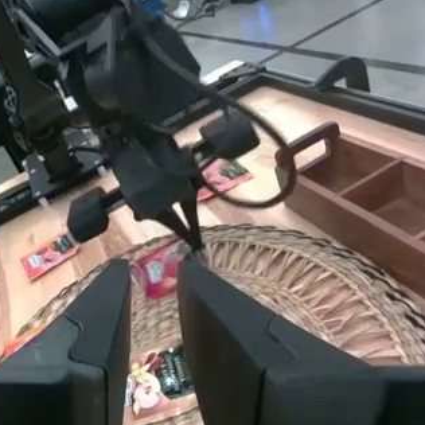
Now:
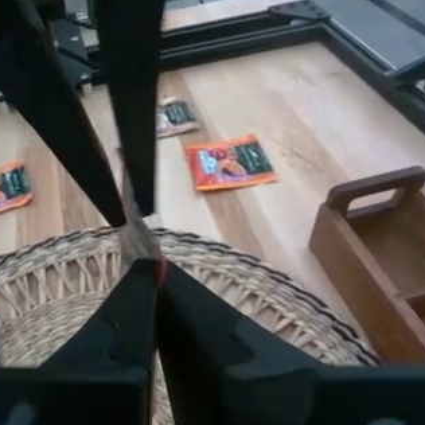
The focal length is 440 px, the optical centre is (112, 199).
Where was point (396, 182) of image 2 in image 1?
[317, 135]
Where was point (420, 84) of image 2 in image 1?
[339, 83]
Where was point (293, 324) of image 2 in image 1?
[284, 252]
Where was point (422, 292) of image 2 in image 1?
[351, 188]
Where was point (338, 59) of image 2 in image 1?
[280, 91]
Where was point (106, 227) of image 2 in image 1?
[137, 245]
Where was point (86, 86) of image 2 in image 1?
[100, 168]
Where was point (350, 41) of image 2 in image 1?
[283, 76]
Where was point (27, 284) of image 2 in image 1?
hidden
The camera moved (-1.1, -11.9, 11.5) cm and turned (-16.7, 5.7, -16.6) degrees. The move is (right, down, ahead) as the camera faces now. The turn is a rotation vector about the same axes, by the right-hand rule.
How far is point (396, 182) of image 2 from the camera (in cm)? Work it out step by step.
In image 1: (317, 135)
Lens distortion: small
With the camera's turn undone = (317, 135) rotated by (16.7, -5.7, 16.6) degrees = (306, 61)
Disparity in y = 61 − 182 = -121 px
Pixels from centre = 61 − 199 = -138 px
Depth = (focal length × move down − pixels from centre × move ahead) ÷ disparity = (440 × (-11.9) − (-138) × 11.5) ÷ (-121) = (-5236 − (-1587)) ÷ (-121) = -3649 ÷ (-121) = 30.2 cm
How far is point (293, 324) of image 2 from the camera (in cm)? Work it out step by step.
In image 1: (284, 252)
Lens distortion: small
With the camera's turn undone = (284, 252) rotated by (16.7, -5.7, 16.6) degrees = (231, 164)
Disparity in y = 164 − 324 = -160 px
Pixels from centre = 164 − 199 = -35 px
Depth = (focal length × move down − pixels from centre × move ahead) ÷ disparity = (440 × (-11.9) − (-35) × 11.5) ÷ (-160) = (-5236 − (-402.5)) ÷ (-160) = -4833.5 ÷ (-160) = 30.2 cm
